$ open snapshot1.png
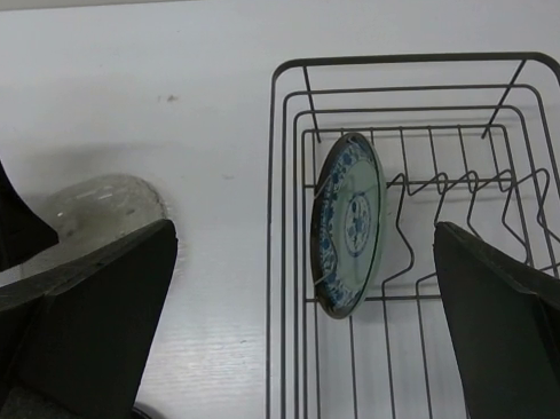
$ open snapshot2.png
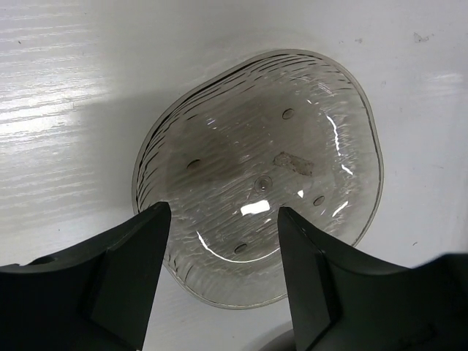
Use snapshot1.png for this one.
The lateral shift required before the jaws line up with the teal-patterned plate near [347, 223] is 1.1 inches right.
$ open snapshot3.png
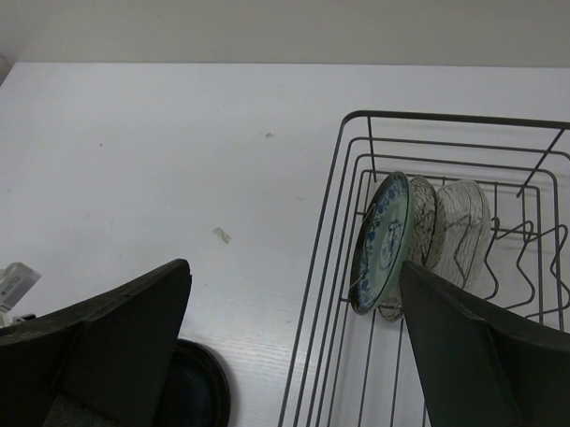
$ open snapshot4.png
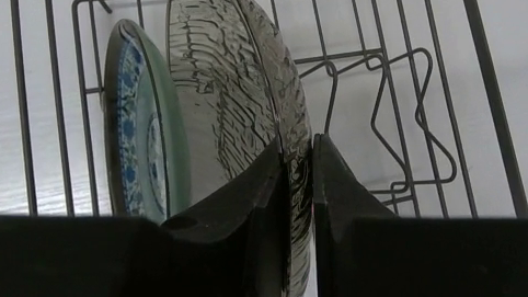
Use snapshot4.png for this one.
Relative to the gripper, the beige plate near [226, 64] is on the left.
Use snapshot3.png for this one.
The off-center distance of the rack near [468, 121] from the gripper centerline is 6.7 inches right.
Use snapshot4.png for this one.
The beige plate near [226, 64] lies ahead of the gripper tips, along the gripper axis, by 1.5 inches.
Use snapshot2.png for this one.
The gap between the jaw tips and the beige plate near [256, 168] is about 1.5 inches.
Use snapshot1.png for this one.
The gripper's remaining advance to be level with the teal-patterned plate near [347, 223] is 5.3 inches.
